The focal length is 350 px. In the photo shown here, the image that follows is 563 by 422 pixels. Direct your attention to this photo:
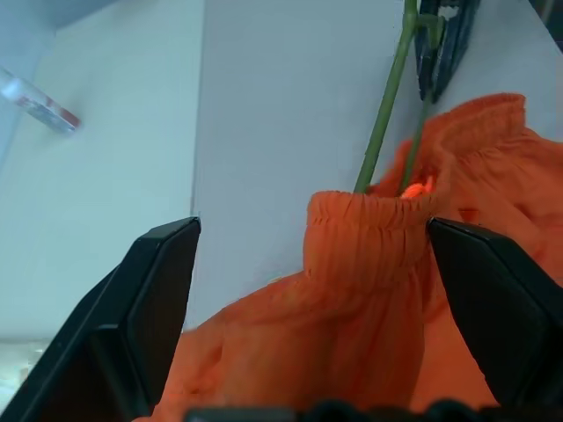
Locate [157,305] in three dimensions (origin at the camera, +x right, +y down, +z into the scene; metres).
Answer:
(-0.025, 0.019, 0.070)

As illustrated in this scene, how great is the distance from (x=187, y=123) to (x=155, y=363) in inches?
16.92

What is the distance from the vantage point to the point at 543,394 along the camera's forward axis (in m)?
0.062

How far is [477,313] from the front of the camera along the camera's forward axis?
0.079 metres

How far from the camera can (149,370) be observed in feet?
0.218

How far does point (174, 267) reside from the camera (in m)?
0.080

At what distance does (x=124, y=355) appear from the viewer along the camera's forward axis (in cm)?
6.1

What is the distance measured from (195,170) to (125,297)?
0.370m

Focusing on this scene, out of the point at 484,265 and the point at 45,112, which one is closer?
the point at 484,265

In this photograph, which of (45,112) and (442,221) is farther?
(45,112)

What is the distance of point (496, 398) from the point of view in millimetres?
71

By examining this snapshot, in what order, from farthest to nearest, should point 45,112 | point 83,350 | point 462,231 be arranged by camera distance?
point 45,112
point 462,231
point 83,350

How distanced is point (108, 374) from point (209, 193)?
34.1 centimetres

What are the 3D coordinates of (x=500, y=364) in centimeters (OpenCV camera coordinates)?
(4.6, 3.2, 7.1)

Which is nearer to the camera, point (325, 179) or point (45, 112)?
point (325, 179)

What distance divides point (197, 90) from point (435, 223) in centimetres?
44.5

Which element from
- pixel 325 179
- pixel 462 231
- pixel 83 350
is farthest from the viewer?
pixel 325 179

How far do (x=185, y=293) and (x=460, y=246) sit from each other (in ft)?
0.234

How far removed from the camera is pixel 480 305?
7.8 centimetres

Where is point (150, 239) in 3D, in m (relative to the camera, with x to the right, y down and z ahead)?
(-0.029, 0.006, 0.078)

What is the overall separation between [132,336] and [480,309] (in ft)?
0.241

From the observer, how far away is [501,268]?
71 mm

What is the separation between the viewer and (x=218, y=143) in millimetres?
422
